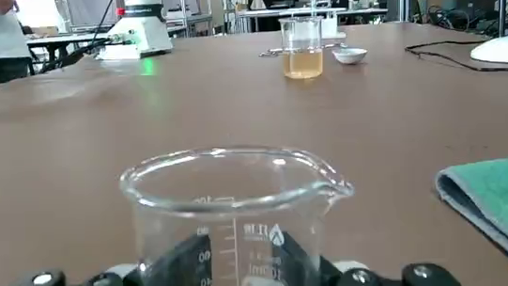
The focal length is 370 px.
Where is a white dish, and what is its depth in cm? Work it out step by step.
Position in the image: (349, 55)
Edge pixels: (334, 55), (364, 55)
Span in pixels = 364 - 334 = 30 px
Physical span ≈ 5.8 cm
Depth = focal length × physical span / span in pixels = 370 × 5.8 / 30 = 71.5 cm
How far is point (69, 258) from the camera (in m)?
0.20
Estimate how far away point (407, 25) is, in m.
1.50
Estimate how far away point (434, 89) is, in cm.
49.6
